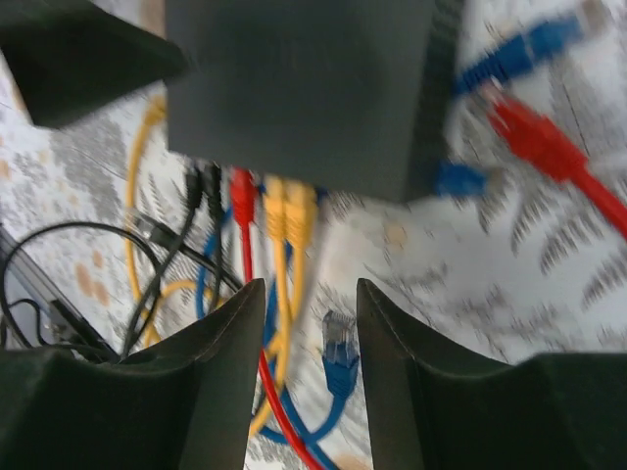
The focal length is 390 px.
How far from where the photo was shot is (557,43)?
12.1 centimetres

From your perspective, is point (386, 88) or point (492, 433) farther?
point (386, 88)

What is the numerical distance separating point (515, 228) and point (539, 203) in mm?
13

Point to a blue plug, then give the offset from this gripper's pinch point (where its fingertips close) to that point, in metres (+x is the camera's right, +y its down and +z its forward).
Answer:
(341, 354), offset (0.016, 0.044, 0.061)

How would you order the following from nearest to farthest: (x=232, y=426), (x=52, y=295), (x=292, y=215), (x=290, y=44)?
(x=232, y=426), (x=290, y=44), (x=292, y=215), (x=52, y=295)

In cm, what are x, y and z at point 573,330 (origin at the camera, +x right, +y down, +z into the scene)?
(9.8, 3.5, 14.4)

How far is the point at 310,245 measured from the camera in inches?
8.24

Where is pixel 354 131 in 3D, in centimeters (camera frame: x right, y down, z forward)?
(1.5, -3.9, 13.9)

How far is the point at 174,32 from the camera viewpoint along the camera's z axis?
196 millimetres

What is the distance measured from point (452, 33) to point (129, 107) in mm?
248

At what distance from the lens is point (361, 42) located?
132mm

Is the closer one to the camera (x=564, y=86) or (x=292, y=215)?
(x=564, y=86)

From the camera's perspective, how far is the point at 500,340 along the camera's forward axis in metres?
0.162

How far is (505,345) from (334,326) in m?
0.088

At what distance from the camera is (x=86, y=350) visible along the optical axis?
0.438 m

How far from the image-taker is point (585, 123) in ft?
0.421

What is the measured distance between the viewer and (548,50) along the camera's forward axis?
12.3 centimetres

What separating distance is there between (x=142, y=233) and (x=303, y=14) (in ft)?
0.764
